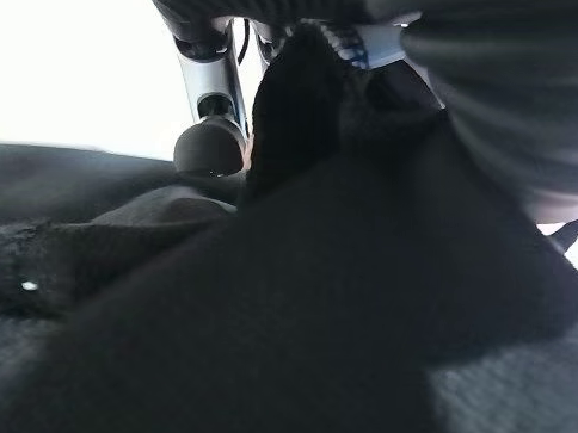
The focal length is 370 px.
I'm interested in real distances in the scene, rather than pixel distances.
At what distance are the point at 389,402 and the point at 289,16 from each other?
74 mm

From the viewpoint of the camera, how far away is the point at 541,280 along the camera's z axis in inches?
2.27

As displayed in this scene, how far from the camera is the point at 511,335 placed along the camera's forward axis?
53mm

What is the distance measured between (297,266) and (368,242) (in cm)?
1.4

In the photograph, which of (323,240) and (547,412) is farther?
(323,240)

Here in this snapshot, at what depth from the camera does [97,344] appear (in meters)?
0.060

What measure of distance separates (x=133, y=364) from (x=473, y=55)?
0.073 meters

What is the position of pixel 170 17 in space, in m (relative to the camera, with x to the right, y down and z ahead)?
(-0.027, -0.046, 0.088)

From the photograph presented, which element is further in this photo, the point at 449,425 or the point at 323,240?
the point at 323,240

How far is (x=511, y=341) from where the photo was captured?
5.3cm

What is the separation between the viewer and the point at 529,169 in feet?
0.236

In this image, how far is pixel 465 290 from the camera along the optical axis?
5.8cm

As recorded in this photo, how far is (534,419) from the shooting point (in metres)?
0.048

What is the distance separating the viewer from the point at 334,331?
57mm

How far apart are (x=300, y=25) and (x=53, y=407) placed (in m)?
0.085

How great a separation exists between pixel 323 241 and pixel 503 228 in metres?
0.033

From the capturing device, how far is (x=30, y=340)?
65mm

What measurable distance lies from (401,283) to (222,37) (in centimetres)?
13.2

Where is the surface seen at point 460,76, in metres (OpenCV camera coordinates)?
(0.032, -0.026, 0.068)

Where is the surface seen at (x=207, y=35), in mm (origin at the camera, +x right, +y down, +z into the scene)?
(-24, -53, 112)

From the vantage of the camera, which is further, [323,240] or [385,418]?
[323,240]
